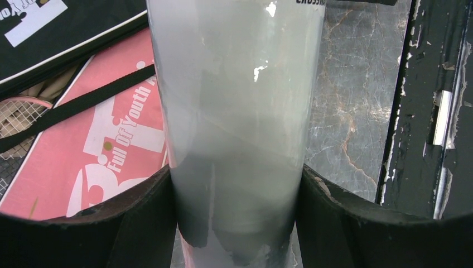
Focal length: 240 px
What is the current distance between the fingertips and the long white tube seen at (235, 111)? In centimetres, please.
7.6 centimetres
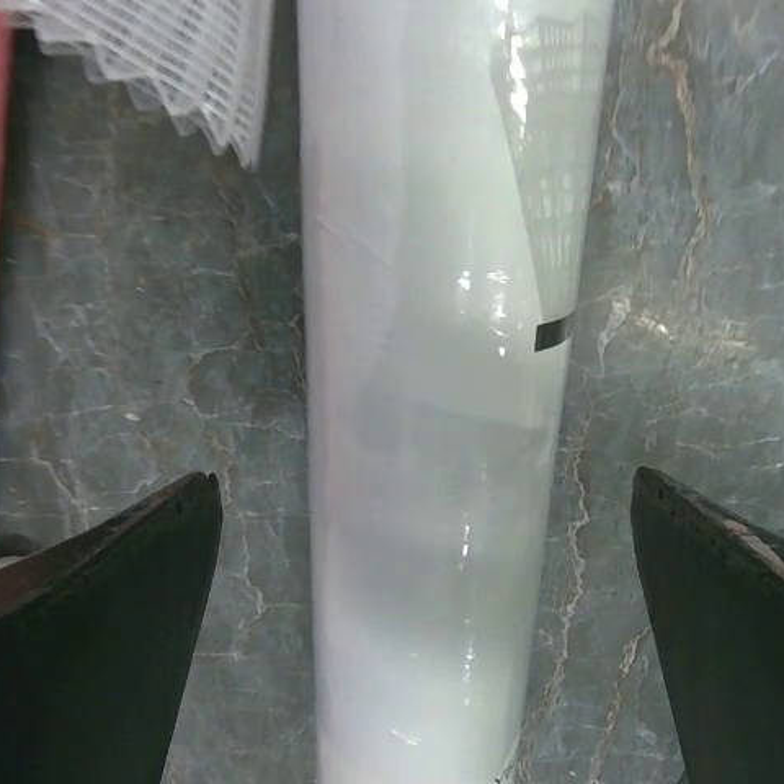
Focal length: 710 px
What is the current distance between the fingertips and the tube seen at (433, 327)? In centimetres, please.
3.3 centimetres
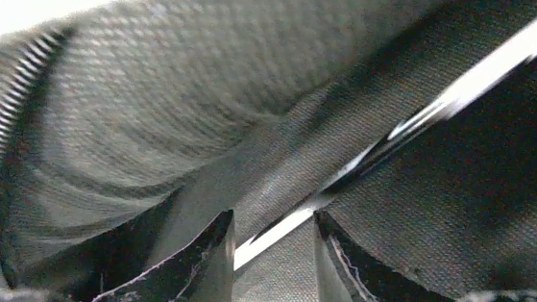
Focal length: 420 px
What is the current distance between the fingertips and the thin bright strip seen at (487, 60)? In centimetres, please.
8.8 centimetres
